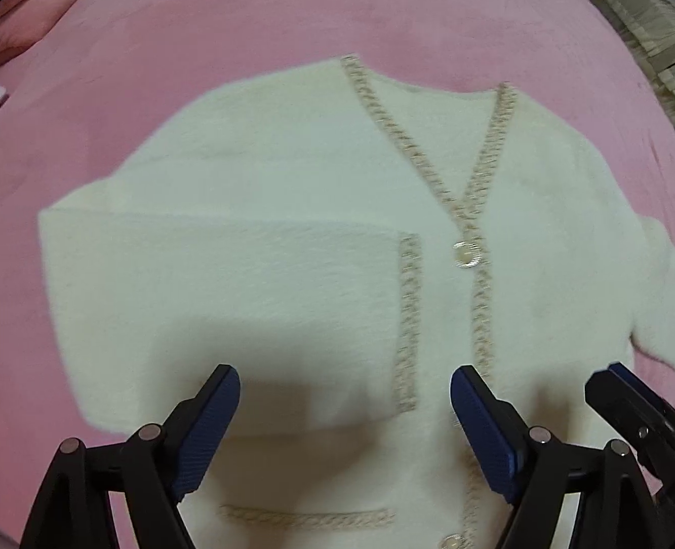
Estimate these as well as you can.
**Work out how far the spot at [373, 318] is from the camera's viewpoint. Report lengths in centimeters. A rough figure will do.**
Depth: 21 cm.

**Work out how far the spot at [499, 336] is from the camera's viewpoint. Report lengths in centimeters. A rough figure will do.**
Depth: 22 cm.

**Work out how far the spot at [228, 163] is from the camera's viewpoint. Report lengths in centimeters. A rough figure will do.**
Depth: 22 cm.

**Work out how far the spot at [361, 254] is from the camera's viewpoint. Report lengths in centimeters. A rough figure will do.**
Depth: 22 cm.

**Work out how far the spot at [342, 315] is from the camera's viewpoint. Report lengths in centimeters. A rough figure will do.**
Depth: 21 cm.

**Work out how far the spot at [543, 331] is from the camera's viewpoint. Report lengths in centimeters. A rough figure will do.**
Depth: 23 cm.

